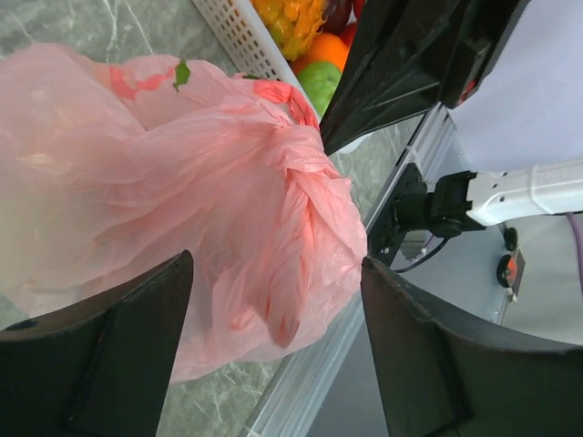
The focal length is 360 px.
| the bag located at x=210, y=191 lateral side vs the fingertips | left |
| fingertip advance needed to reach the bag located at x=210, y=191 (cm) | 6 |
